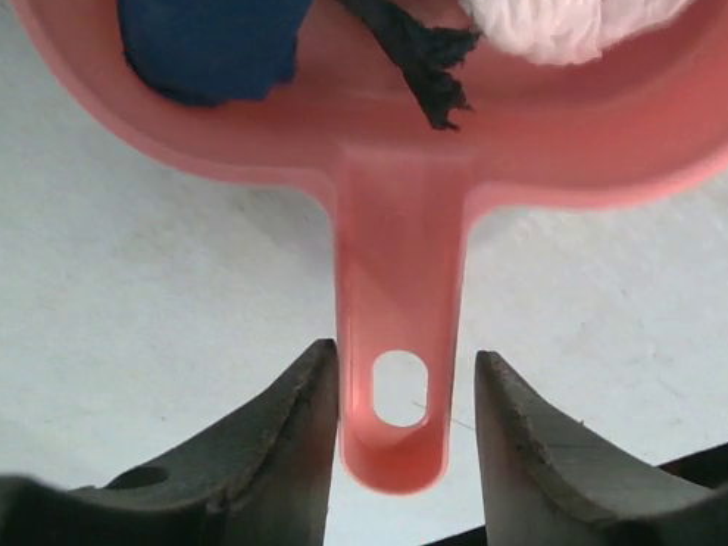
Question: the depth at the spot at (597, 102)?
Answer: approximately 12.7 centimetres

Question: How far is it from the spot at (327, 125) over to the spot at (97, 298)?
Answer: approximately 11.2 centimetres

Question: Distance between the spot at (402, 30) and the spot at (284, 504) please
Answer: approximately 8.9 centimetres

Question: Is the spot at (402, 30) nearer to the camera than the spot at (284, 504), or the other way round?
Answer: the spot at (284, 504)

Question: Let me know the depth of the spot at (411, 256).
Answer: approximately 12.4 centimetres

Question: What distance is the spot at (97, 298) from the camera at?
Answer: approximately 20.3 centimetres

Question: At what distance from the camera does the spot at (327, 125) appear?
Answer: approximately 12.9 centimetres

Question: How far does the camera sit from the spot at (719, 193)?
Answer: approximately 14.3 centimetres

